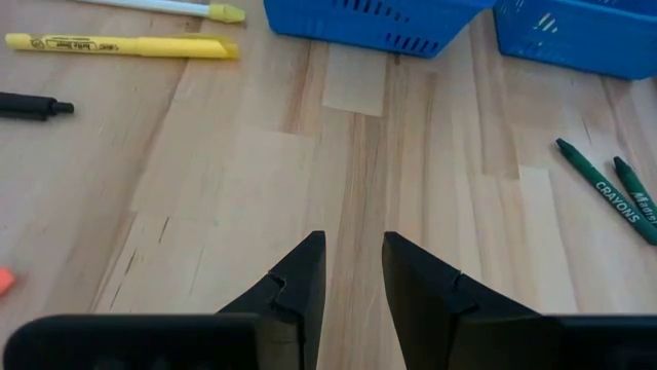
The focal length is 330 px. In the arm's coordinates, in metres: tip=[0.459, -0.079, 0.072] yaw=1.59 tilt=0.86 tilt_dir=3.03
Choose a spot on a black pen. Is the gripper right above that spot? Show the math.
Black pen: at (26, 107)
Where the gripper would land: (325, 288)
Gap right in the picture ≈ -0.170 m
Gap up in the picture ≈ 0.091 m
Picture right, in the arm's axes = (cos(yaw), sin(yaw)) = (cos(1.59), sin(1.59)) = (-0.019, 1.000)
Picture up, in the arm's axes = (-sin(yaw), cos(yaw)) = (-1.000, -0.019)
Move = gap right × picture right + gap up × picture up = -0.170 × (-0.019, 1.000) + 0.091 × (-1.000, -0.019) = (-0.088, -0.172) m
Target = tip + move = (0.459, -0.079) + (-0.088, -0.172) = (0.371, -0.251) m
Length of the move = √((-0.088)² + (-0.172)²) = 0.193 m
Lined up (within 0.02 m)? 0.193 ≥ 0.02, so no
